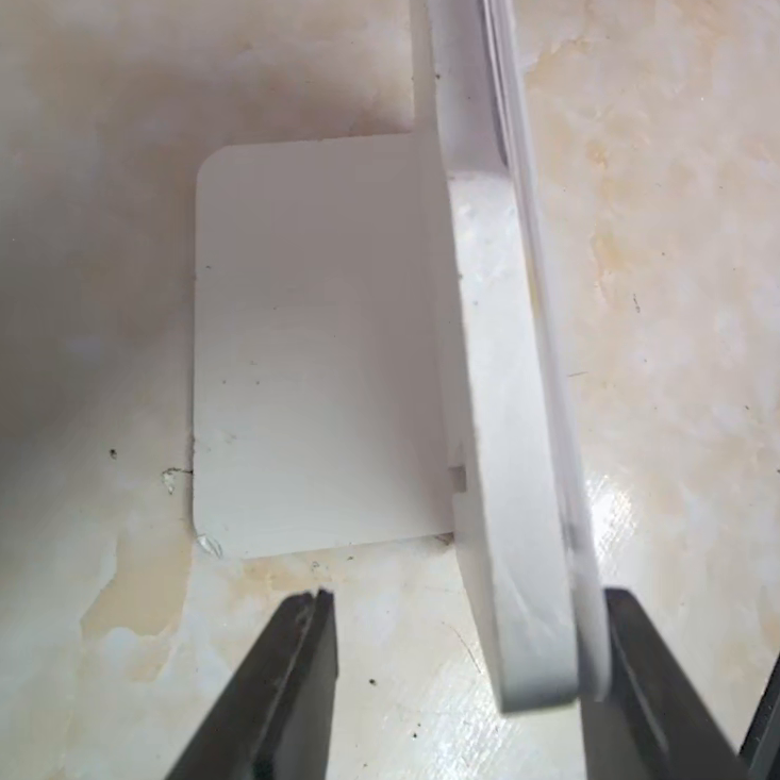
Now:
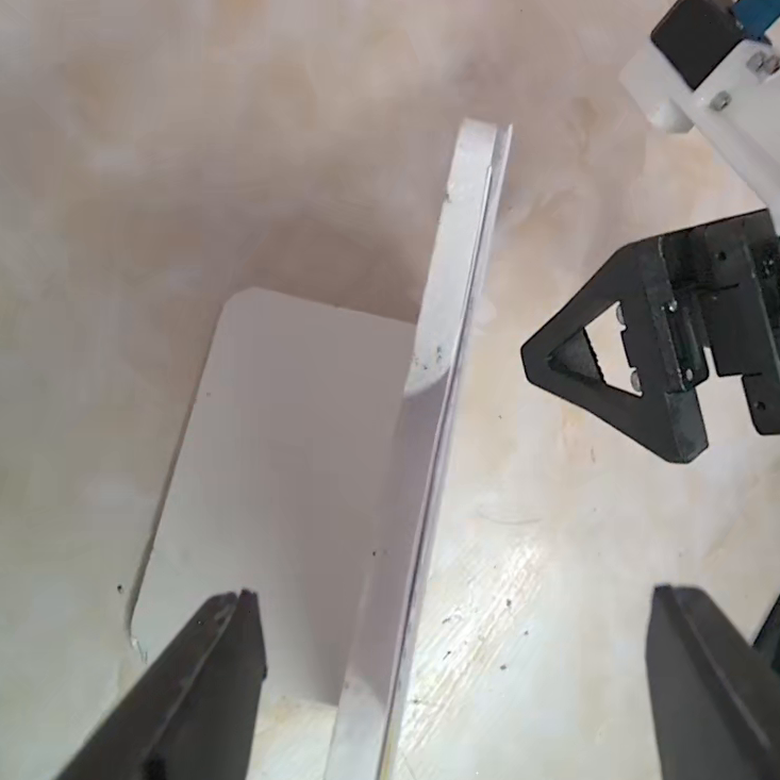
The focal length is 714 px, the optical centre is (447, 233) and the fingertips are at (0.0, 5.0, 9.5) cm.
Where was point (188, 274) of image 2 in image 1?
[170, 123]
